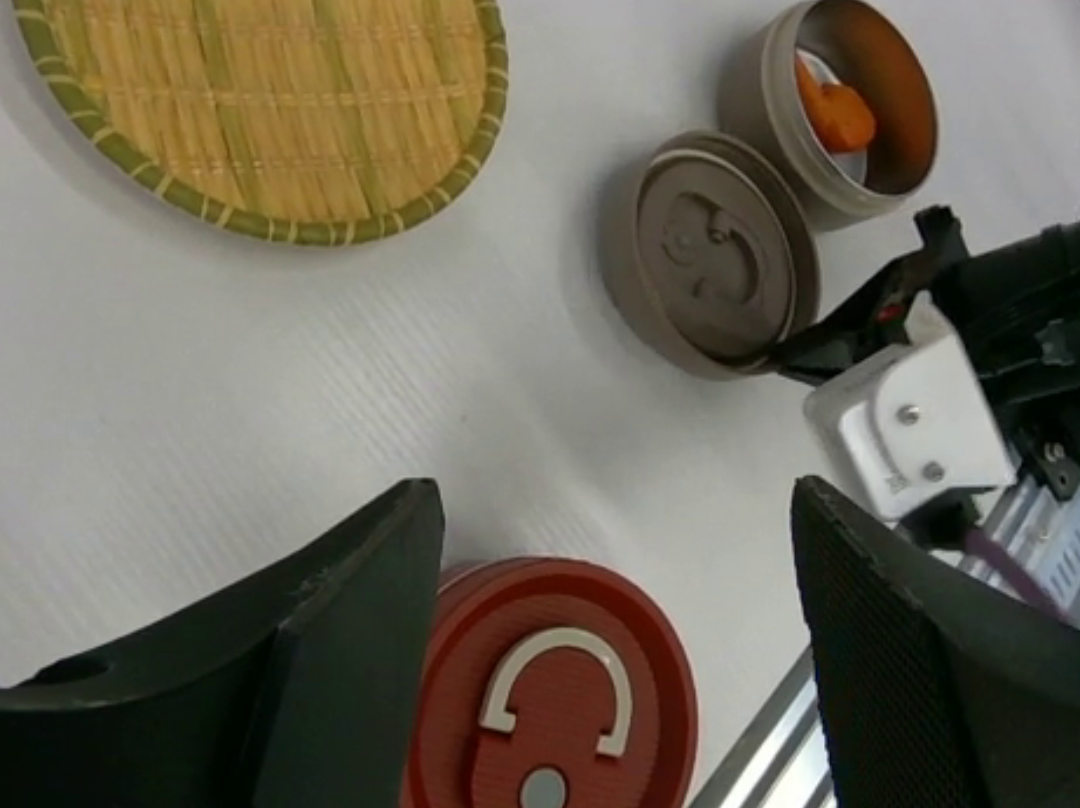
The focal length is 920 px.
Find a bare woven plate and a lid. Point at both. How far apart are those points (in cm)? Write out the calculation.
Bare woven plate: pixel (258, 17), depth ≈ 34.4 cm
Lid: pixel (718, 277), depth ≈ 43.7 cm
Offset in the image plane ≈ 20.5 cm
Depth offset = 43.7 - 34.4 = 9.3 cm
Straight-line distance = √(offset in the image plane² + depth offset²) = √(20.5² + 9.3²) = 22.5 cm
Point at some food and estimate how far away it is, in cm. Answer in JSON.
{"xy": [842, 122], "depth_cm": 48.5}
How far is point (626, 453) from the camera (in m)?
0.41
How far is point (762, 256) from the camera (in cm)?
45.1
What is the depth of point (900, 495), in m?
0.27
